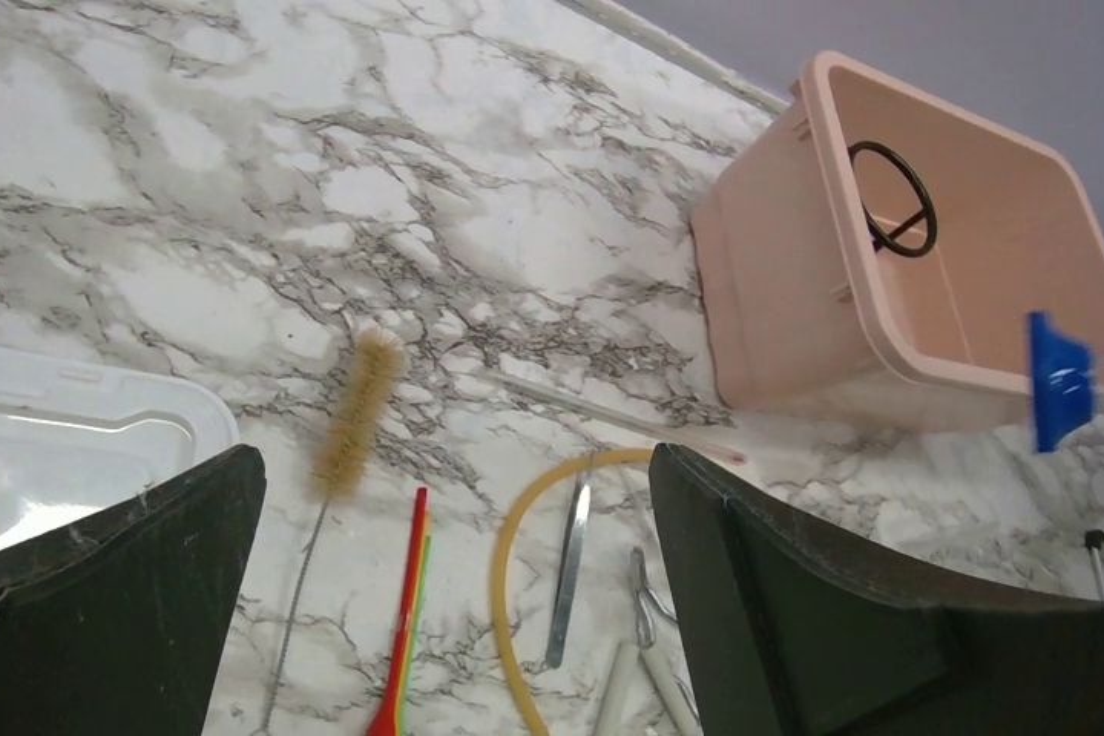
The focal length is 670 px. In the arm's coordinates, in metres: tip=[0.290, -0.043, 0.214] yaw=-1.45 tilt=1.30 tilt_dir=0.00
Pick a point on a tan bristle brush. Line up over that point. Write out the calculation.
Tan bristle brush: at (374, 364)
Spot straight below the gripper: (298, 566)
Gap right in the picture ≈ 0.023 m
Gap up in the picture ≈ 0.099 m
Picture right, in the arm's axes = (cos(yaw), sin(yaw)) = (cos(-1.45), sin(-1.45)) = (0.121, -0.993)
Picture up, in the arm's axes = (-sin(yaw), cos(yaw)) = (0.993, 0.121)
Move = gap right · picture right + gap up · picture up = 0.023 · (0.121, -0.993) + 0.099 · (0.993, 0.121) = (0.101, -0.011) m
Target = tip + move = (0.290, -0.043) + (0.101, -0.011) = (0.391, -0.054) m
Distance to move = √(0.101² + (-0.011)²) = 0.102 m
Lined up already (within 0.02 m)? 0.102 ≥ 0.02, so no
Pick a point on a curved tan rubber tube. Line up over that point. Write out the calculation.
Curved tan rubber tube: at (606, 459)
Spot straight below the gripper: (298, 566)
Gap right in the picture ≈ 0.178 m
Gap up in the picture ≈ 0.073 m
Picture right, in the arm's axes = (cos(yaw), sin(yaw)) = (cos(-1.45), sin(-1.45)) = (0.121, -0.993)
Picture up, in the arm's axes = (-sin(yaw), cos(yaw)) = (0.993, 0.121)
Move = gap right · picture right + gap up · picture up = 0.178 · (0.121, -0.993) + 0.073 · (0.993, 0.121) = (0.094, -0.168) m
Target = tip + move = (0.290, -0.043) + (0.094, -0.168) = (0.384, -0.211) m
Distance to move = √(0.094² + (-0.168)²) = 0.193 m
Lined up already (within 0.02 m)? 0.193 ≥ 0.02, so no
